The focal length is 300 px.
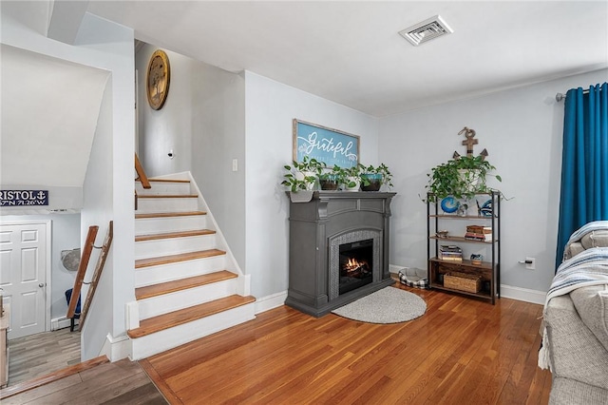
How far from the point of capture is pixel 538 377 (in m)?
1.91

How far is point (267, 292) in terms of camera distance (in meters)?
3.10

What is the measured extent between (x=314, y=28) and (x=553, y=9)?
59.9 inches

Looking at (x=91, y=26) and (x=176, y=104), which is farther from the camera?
(x=176, y=104)

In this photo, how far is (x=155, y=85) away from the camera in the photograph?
15.3 feet

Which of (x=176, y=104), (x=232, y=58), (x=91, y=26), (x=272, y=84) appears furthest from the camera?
(x=176, y=104)

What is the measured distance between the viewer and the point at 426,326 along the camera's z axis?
267 centimetres

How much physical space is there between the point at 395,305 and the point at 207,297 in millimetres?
1888

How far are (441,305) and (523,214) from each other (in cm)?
140

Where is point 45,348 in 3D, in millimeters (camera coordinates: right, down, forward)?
(-4118, 2319, 4785)

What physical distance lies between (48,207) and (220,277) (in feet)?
6.82

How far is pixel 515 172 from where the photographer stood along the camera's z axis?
3.40 m

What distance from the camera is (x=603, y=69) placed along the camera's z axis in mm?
2871

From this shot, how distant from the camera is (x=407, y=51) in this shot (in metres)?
2.48

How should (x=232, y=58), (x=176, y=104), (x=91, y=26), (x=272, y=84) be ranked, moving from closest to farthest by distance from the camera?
(x=91, y=26)
(x=232, y=58)
(x=272, y=84)
(x=176, y=104)

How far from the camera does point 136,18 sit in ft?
6.67

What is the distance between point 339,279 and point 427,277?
49.1 inches

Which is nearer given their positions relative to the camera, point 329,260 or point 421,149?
point 329,260

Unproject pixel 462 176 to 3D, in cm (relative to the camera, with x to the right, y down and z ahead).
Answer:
(178, -29, 339)

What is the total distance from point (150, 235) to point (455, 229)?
11.7 ft

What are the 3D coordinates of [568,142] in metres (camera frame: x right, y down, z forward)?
(2.60, -0.59, 2.95)

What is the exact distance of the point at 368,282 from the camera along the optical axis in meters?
3.60

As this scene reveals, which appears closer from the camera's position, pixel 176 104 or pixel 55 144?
pixel 55 144
